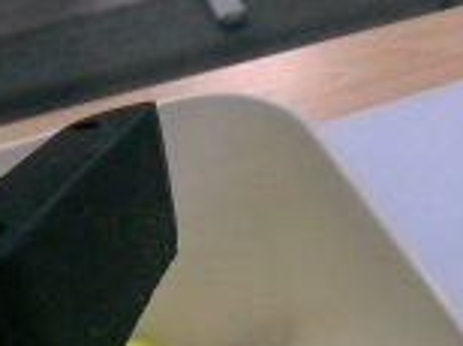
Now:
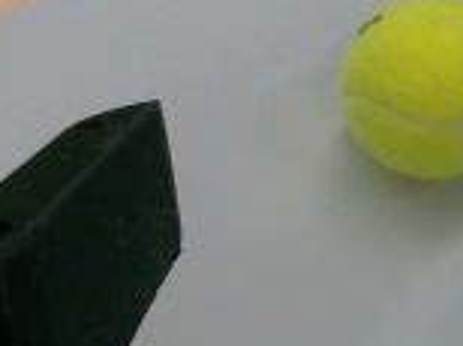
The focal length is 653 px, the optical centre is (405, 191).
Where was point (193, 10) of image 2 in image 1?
out of view
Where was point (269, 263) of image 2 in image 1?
out of view
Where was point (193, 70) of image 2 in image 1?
out of view
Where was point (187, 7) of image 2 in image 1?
out of view
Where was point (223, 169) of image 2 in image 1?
out of view
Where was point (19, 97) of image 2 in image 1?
out of view
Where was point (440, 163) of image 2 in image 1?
out of view
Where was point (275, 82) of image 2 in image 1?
out of view
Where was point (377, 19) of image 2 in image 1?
out of view
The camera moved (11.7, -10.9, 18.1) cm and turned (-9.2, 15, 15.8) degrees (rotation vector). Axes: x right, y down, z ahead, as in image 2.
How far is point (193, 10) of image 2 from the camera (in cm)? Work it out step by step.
Match in image 1: out of view, so can't triangulate
Depth ≈ 29.3 cm
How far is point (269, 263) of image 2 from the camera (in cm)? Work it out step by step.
Match in image 1: out of view, so can't triangulate
Depth ≈ 22.8 cm
